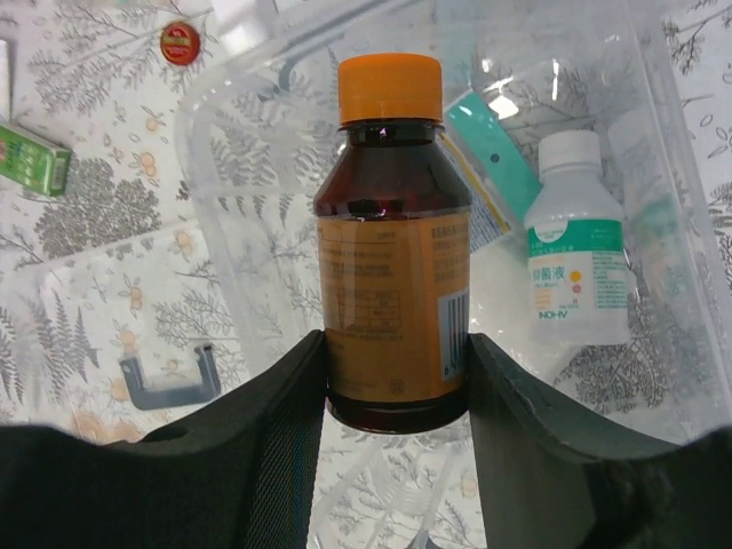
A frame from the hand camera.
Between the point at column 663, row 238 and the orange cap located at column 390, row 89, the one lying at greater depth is the point at column 663, row 238.
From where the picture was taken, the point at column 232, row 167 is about 32.7 centimeters away.
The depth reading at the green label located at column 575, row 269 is 21.2 centimeters.
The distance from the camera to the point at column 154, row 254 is 36.0 centimeters.
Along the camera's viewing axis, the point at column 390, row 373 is 12.5 centimeters out.
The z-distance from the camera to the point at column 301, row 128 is 30.6 centimeters.
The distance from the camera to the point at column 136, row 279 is 36.9 centimeters.
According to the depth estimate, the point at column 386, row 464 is 31.8 centimeters from the camera.
